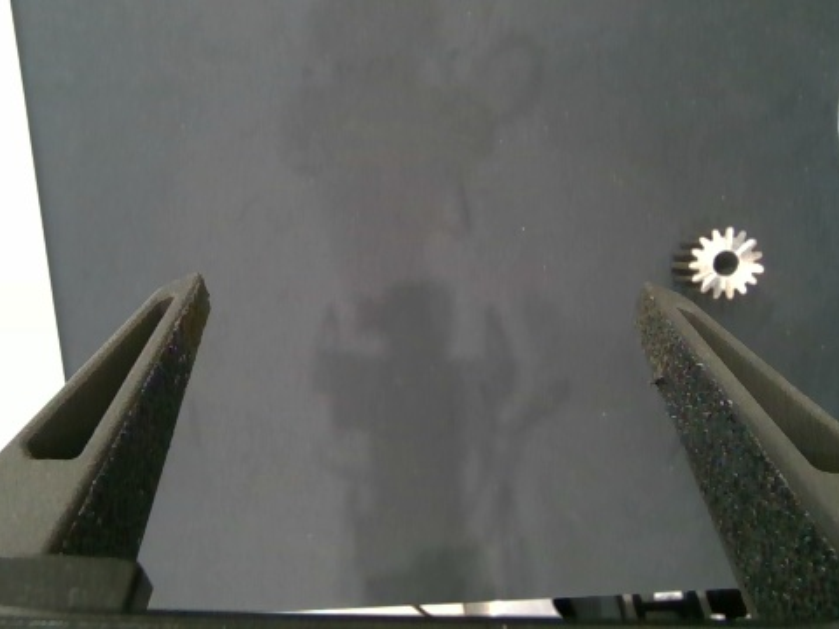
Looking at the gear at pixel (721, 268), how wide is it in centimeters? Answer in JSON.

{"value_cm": 4}

